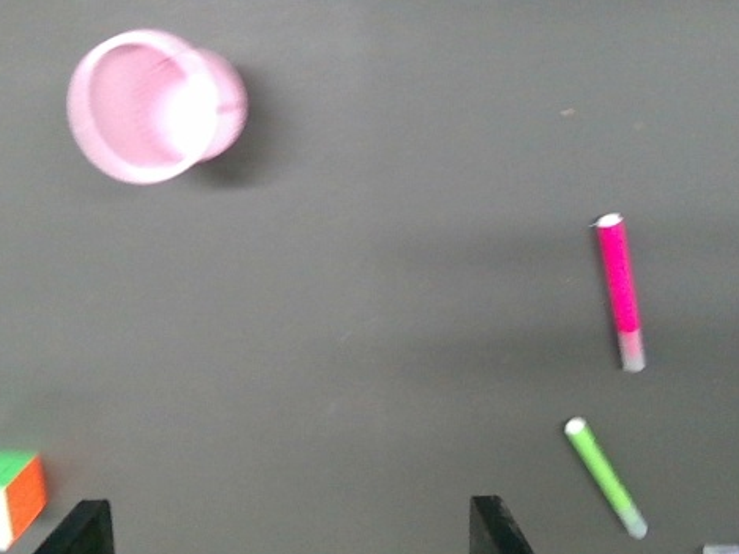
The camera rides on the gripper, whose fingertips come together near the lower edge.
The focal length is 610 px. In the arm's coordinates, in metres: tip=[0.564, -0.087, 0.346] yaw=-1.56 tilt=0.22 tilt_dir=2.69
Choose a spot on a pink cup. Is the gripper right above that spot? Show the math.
Pink cup: at (158, 104)
Spot straight below the gripper: (361, 262)
Offset right in the image ≈ -0.157 m
Offset up in the image ≈ 0.127 m
Image right, in the arm's axes = (cos(yaw), sin(yaw)) = (cos(-1.56), sin(-1.56)) = (0.011, -1.000)
Image up, in the arm's axes = (-sin(yaw), cos(yaw)) = (1.000, 0.011)
Move = offset right · image right + offset up · image up = -0.157 · (0.011, -1.000) + 0.127 · (1.000, 0.011) = (0.125, 0.158) m
Target = tip + move = (0.564, -0.087) + (0.125, 0.158) = (0.689, 0.071) m
Distance to move = √(0.125² + 0.158²) = 0.201 m
Lined up (within 0.02 m)? 0.201 ≥ 0.02, so no
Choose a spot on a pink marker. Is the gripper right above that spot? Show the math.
Pink marker: at (613, 238)
Spot straight below the gripper: (361, 262)
Offset right in the image ≈ 0.194 m
Offset up in the image ≈ 0.022 m
Image right, in the arm's axes = (cos(yaw), sin(yaw)) = (cos(-1.56), sin(-1.56)) = (0.011, -1.000)
Image up, in the arm's axes = (-sin(yaw), cos(yaw)) = (1.000, 0.011)
Move = offset right · image right + offset up · image up = 0.194 · (0.011, -1.000) + 0.022 · (1.000, 0.011) = (0.024, -0.194) m
Target = tip + move = (0.564, -0.087) + (0.024, -0.194) = (0.588, -0.281) m
Distance to move = √(0.024² + (-0.194)²) = 0.195 m
Lined up (within 0.02 m)? 0.195 ≥ 0.02, so no
